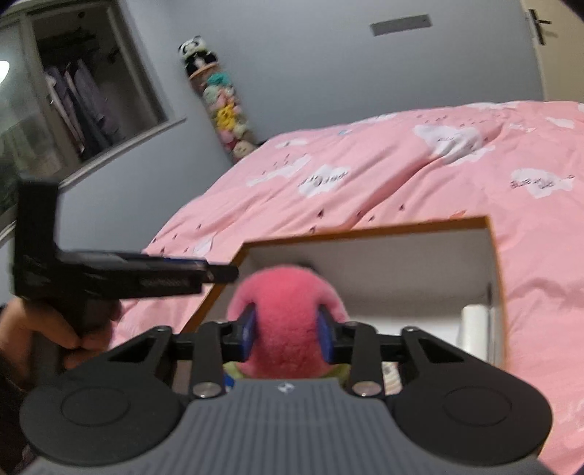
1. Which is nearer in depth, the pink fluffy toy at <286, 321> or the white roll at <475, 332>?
pink fluffy toy
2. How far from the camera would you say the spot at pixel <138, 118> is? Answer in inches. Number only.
82.9
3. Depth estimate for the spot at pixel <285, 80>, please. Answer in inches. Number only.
72.7
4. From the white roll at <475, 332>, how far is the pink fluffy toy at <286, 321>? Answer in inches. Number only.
6.9
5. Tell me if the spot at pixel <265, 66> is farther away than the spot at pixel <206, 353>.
Yes.
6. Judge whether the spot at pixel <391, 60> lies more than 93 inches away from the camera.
No.
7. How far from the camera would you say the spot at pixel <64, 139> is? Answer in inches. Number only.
45.6
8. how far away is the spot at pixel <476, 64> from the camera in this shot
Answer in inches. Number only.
47.2
